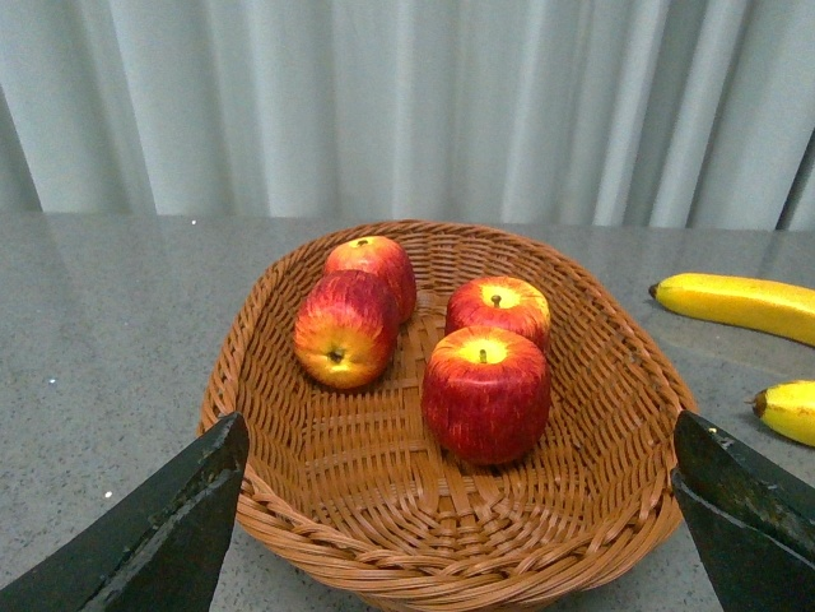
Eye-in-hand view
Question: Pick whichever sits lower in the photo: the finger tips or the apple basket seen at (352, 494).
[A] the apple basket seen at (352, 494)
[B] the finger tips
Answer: A

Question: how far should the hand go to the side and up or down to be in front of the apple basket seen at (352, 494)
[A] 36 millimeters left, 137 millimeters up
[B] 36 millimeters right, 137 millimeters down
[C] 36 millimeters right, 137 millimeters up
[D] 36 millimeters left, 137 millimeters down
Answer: D

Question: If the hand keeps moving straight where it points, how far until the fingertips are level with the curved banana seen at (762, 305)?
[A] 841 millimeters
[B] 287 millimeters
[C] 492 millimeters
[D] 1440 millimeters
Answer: B

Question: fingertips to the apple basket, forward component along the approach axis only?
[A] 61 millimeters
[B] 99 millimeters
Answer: B

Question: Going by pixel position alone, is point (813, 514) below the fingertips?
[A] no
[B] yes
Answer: B

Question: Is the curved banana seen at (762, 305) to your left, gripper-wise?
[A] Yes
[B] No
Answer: B

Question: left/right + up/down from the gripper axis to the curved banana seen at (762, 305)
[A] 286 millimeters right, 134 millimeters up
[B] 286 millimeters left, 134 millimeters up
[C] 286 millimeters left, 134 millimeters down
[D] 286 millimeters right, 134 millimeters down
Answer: D

